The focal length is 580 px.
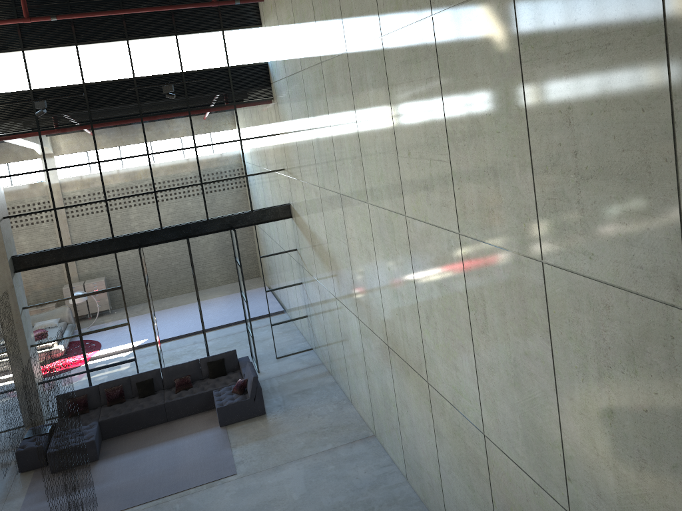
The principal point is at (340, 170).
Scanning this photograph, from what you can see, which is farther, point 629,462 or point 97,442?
point 97,442

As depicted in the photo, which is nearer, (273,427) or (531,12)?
(531,12)

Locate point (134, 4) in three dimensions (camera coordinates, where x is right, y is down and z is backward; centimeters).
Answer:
(-468, -377, -1326)

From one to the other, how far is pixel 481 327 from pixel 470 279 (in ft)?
1.63

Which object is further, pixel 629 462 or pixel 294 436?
pixel 294 436

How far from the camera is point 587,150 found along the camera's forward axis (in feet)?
13.5

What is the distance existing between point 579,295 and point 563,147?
1.15 m

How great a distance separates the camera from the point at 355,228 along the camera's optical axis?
9.68 meters

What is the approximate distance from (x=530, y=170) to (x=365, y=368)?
22.6 feet

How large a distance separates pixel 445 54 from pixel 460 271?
2308 mm

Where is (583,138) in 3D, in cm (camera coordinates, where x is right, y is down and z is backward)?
(172, -22, -414)

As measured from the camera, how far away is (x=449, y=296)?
6695 millimetres

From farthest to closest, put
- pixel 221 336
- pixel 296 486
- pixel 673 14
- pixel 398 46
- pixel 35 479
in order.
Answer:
pixel 221 336 > pixel 35 479 > pixel 296 486 > pixel 398 46 > pixel 673 14

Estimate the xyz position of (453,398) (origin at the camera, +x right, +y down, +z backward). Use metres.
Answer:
(1.36, 2.77, -7.08)

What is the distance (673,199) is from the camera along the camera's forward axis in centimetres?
349

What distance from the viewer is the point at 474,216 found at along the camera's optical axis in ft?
19.1

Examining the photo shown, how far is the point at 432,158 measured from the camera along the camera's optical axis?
21.3 feet

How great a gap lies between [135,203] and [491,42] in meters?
10.6

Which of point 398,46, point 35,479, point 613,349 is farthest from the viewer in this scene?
point 35,479

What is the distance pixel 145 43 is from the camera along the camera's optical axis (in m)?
13.4

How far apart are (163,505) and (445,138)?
793 centimetres

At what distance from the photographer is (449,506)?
308 inches

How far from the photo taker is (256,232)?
47.4ft
